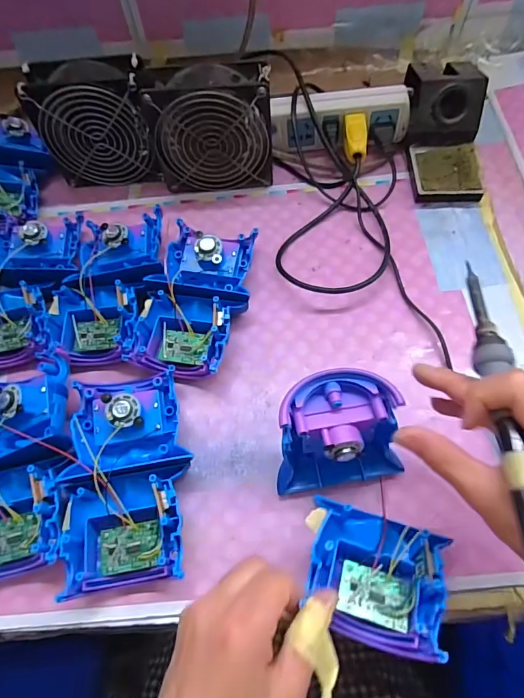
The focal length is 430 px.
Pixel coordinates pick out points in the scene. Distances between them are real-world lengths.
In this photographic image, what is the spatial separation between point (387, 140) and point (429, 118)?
45 millimetres

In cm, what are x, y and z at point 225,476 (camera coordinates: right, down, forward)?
(-2.9, 10.2, 34.3)

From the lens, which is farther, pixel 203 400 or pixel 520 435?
pixel 203 400

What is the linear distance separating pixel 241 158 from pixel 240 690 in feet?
1.442

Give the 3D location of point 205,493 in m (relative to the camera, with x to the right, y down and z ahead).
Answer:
(-0.044, 0.113, 0.338)

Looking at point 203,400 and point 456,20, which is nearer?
point 203,400

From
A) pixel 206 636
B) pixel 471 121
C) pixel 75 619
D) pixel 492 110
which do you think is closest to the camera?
pixel 206 636

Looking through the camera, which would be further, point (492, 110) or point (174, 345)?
point (492, 110)

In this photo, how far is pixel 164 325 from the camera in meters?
0.388

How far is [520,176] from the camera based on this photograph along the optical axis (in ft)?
1.552

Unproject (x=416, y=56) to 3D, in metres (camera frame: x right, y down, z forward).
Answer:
(0.206, -0.390, 0.575)

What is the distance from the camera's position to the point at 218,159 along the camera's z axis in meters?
0.452

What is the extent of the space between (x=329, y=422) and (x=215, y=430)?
11.0 centimetres

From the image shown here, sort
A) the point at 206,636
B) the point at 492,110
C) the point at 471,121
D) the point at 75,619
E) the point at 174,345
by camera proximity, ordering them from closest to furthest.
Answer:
the point at 206,636 → the point at 75,619 → the point at 174,345 → the point at 471,121 → the point at 492,110

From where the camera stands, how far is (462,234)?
43.8 centimetres

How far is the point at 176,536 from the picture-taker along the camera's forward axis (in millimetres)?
295

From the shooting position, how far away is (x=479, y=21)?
54.2 cm

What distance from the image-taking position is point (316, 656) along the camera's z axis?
23.1 centimetres

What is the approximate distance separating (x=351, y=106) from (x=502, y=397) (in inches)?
14.81

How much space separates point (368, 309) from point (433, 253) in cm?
9.3

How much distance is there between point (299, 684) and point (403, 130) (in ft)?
1.680

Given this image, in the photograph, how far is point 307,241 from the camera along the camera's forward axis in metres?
0.450

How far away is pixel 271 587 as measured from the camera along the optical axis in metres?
0.238
